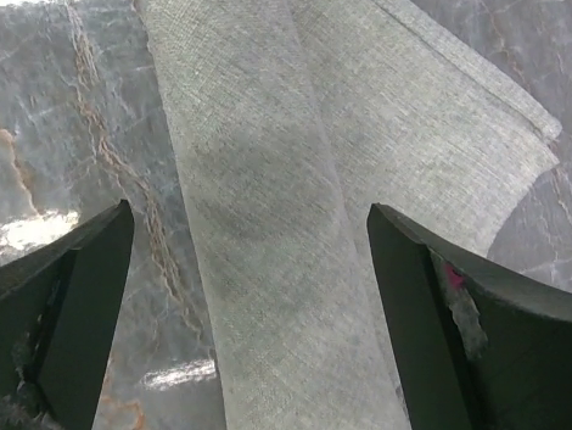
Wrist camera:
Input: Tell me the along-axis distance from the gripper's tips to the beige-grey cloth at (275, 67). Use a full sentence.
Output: The along-axis distance from the fingertips to the beige-grey cloth at (275, 67) works out to 4.6 centimeters.
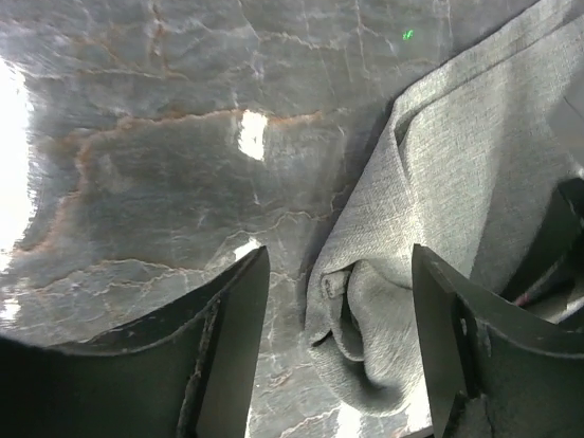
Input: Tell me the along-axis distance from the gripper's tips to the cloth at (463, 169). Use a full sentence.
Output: The along-axis distance from the fingertips to the cloth at (463, 169) works out to 6.7 centimeters.
